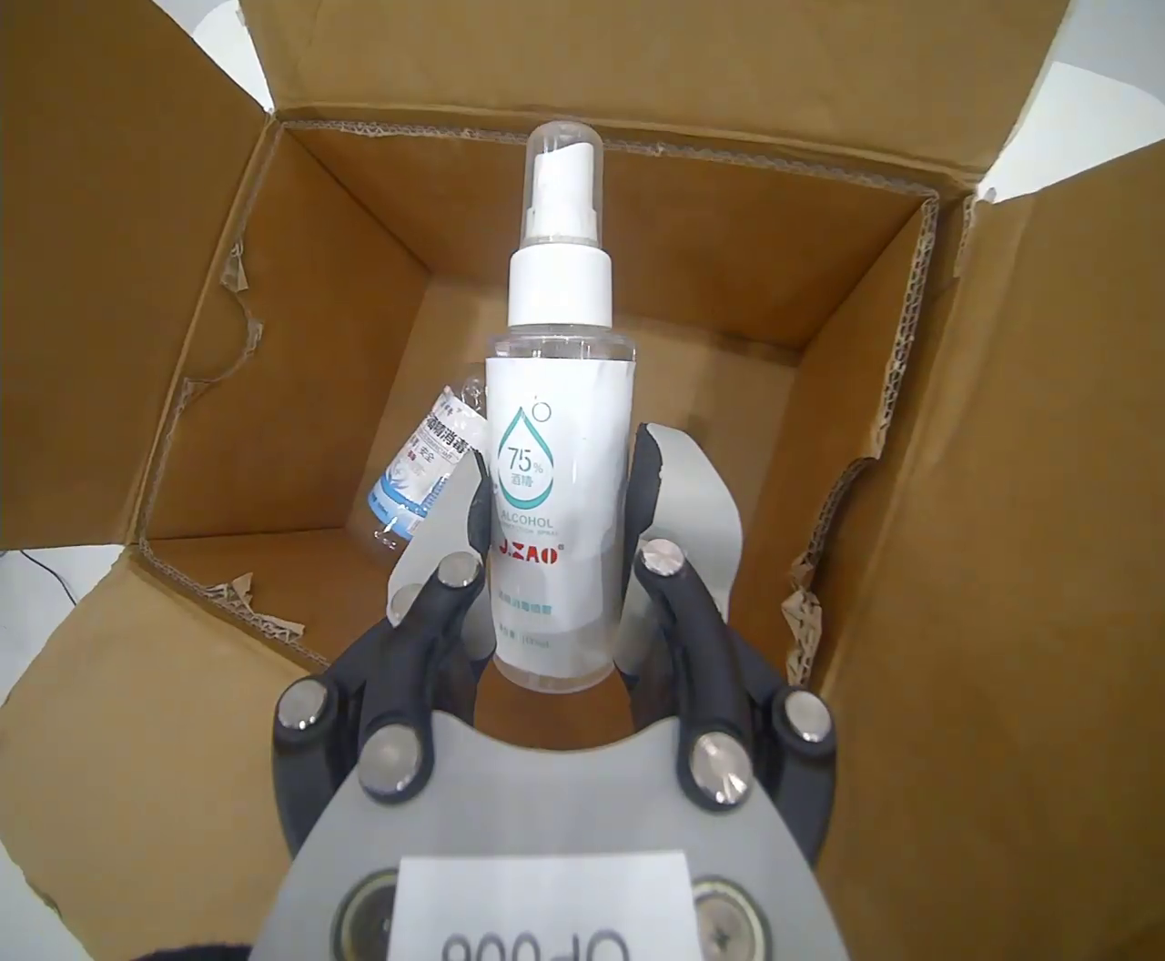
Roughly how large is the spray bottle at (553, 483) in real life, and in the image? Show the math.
Actual size: about 15.6 cm
Edge pixels: (541, 690), (575, 123)
Apparent size = sqrt((575 - 541)^2 + (690 - 123)^2) = 568 px
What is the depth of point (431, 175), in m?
0.219
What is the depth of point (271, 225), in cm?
22.6
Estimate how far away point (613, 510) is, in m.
0.109
